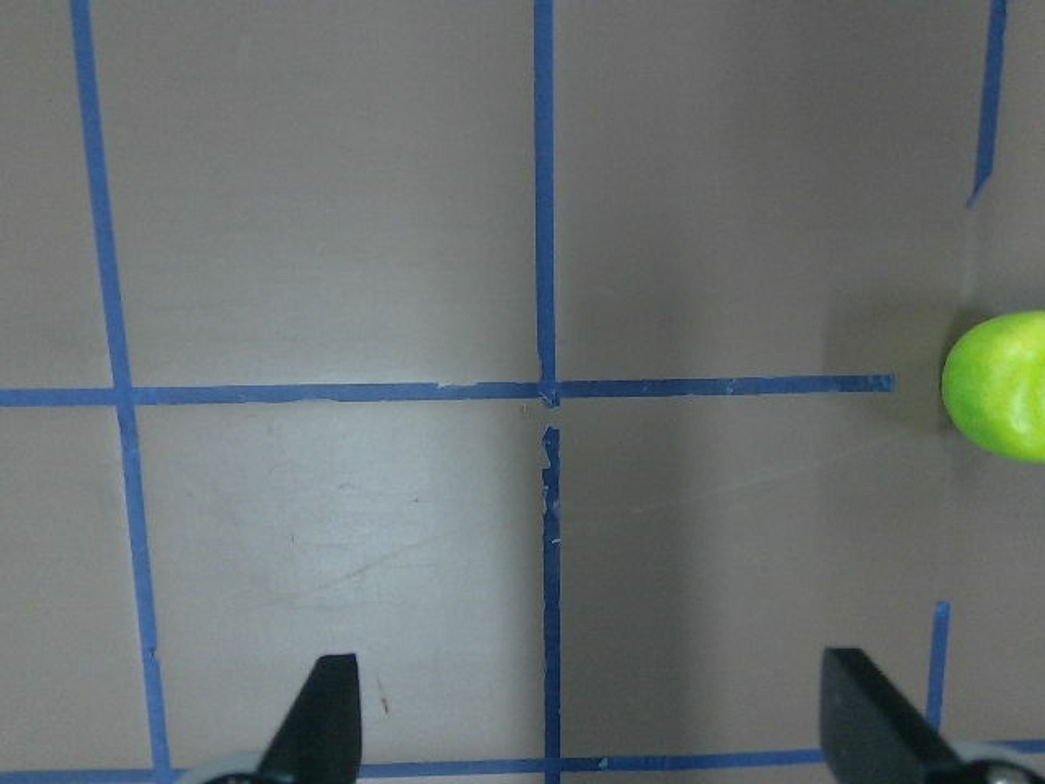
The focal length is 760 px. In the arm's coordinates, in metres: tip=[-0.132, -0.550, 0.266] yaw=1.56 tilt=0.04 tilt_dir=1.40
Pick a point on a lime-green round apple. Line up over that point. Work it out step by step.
Lime-green round apple: pixel (991, 384)
Spot straight below the gripper: (534, 437)
Error right in the picture ≈ 0.233 m
Error up in the picture ≈ 0.032 m
Picture right, in the arm's axes = (cos(yaw), sin(yaw)) = (cos(1.56), sin(1.56)) = (0.011, 1.000)
Picture up, in the arm's axes = (-sin(yaw), cos(yaw)) = (-1.000, 0.011)
Move = error right * picture right + error up * picture up = 0.233 * (0.011, 1.000) + 0.032 * (-1.000, 0.011) = (-0.029, 0.233) m
New position = tip + move = (-0.132, -0.550) + (-0.029, 0.233) = (-0.161, -0.317) m
Distance to move = sqrt((-0.029)^2 + 0.233^2) = 0.235 m
Lined up already (within 0.02 m)? 0.235 >= 0.02, so no
